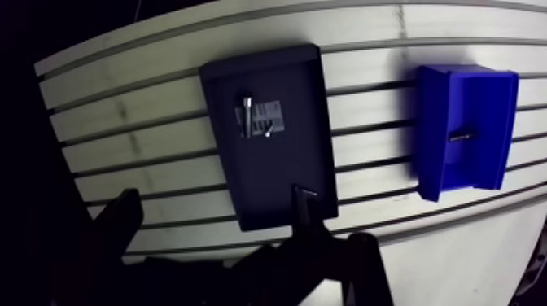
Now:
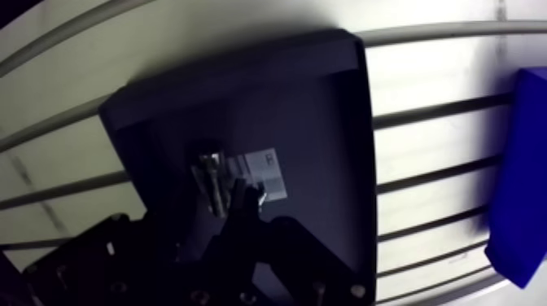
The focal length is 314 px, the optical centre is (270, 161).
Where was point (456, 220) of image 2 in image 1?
[391, 164]
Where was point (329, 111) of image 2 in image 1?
[306, 83]
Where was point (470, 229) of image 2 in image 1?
[404, 174]
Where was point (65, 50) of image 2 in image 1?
[174, 41]
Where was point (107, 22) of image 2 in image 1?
[201, 30]
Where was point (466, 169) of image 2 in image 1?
[392, 126]
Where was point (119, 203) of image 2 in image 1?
[182, 134]
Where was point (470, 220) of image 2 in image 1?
[402, 166]
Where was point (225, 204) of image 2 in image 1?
[250, 130]
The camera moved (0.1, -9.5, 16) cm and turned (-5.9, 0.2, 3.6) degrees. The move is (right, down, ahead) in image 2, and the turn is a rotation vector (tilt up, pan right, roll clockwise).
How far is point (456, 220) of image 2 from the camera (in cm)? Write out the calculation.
Match in image 1: (391, 164)
Lens distortion: too large to triangulate
Depth ~ 22.2 cm
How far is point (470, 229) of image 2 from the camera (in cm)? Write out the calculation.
Match in image 1: (404, 174)
Lens distortion: too large to triangulate
Depth ~ 22.9 cm
